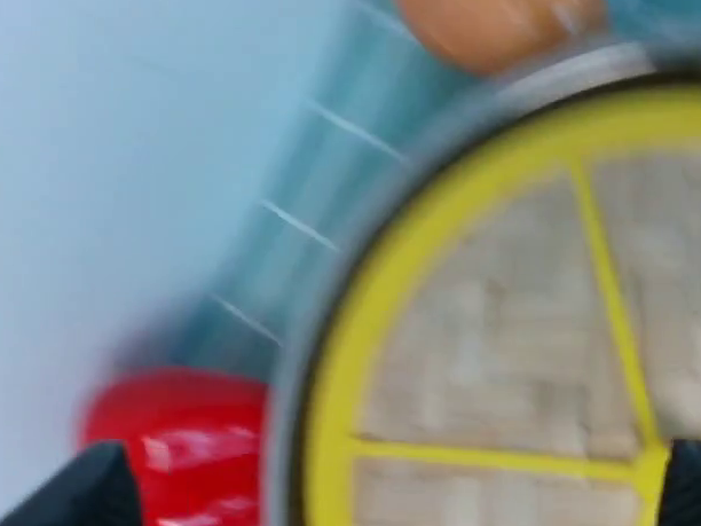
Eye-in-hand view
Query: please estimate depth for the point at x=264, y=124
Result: About 43.3 centimetres
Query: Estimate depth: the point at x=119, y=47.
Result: About 37.7 centimetres
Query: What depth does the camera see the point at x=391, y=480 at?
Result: About 31.6 centimetres
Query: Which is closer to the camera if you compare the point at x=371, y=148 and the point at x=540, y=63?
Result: The point at x=540, y=63
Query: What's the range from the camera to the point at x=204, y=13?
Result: About 40.8 centimetres
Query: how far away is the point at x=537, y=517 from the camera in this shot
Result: About 30.0 centimetres
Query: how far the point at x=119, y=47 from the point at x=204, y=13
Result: About 4.5 centimetres
